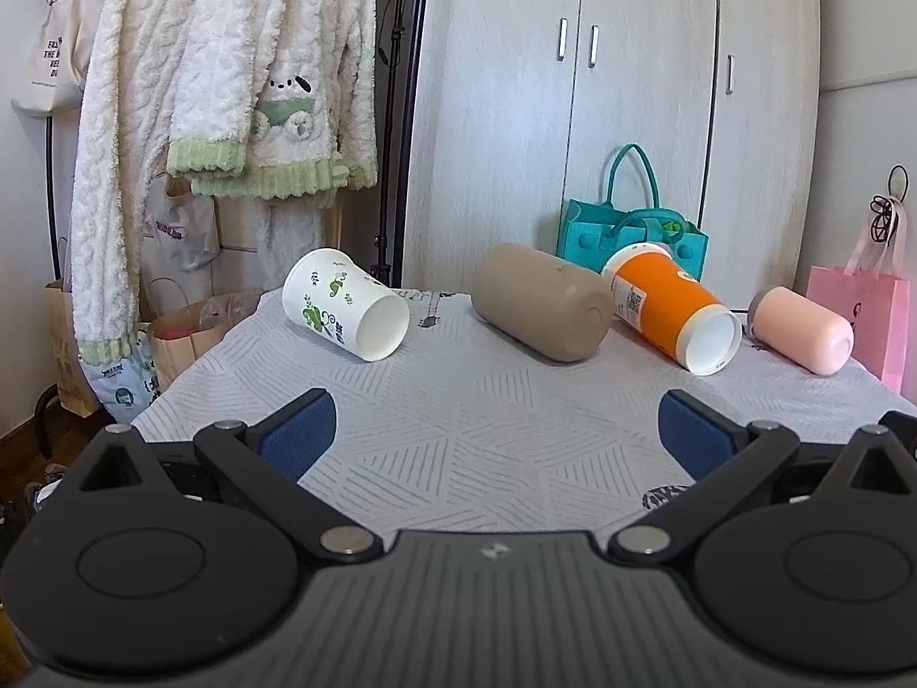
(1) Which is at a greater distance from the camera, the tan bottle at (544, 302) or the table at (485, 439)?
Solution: tan bottle
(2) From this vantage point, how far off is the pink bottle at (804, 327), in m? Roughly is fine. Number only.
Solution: 0.41
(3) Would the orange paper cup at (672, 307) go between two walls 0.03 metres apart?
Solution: no
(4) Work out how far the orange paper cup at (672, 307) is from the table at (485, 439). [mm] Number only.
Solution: 207
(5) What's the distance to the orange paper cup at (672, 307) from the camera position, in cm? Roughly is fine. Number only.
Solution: 40
